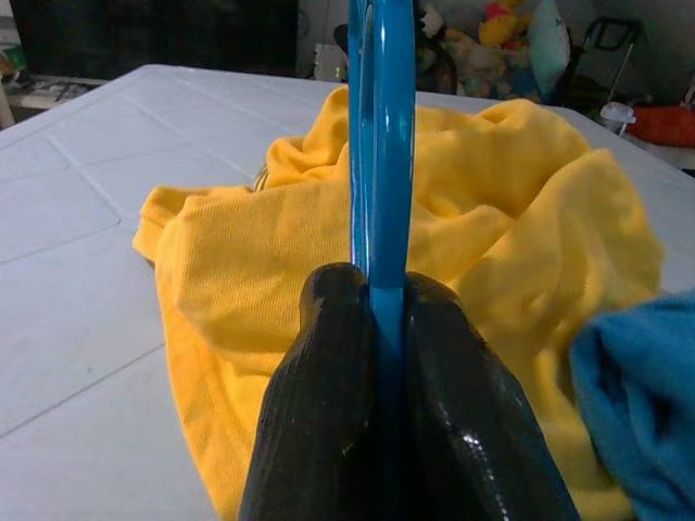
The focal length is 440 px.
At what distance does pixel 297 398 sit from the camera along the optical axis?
0.061 m

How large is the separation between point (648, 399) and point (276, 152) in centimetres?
22.8

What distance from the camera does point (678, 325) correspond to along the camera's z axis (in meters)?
0.141

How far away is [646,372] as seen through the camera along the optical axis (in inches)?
5.58

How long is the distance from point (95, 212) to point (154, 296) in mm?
112

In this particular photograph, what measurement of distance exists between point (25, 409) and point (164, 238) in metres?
0.088

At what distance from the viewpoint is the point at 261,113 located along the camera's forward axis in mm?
555

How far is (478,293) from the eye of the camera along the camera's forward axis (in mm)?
164

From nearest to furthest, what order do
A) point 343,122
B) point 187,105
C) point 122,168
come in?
point 343,122 → point 122,168 → point 187,105

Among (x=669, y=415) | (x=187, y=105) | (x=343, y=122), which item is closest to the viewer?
(x=669, y=415)

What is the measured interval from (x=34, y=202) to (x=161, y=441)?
9.04 inches

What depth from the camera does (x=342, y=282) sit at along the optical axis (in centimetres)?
8.6

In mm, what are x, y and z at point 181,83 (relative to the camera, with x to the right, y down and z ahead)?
(-251, -265, 660)

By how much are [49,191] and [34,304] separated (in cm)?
14.0

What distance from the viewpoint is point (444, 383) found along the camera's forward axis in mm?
62

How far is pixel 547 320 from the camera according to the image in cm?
16.8

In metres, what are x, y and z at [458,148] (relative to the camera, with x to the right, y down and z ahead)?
(0.049, -0.050, 0.196)

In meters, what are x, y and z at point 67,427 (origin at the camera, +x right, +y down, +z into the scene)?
(-0.104, 0.062, 0.162)

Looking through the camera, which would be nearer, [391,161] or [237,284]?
[391,161]

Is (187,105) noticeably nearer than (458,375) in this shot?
No

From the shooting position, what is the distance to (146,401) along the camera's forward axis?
6.88 inches

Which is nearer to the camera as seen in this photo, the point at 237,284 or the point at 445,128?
the point at 237,284

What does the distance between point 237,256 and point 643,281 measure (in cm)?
19.0
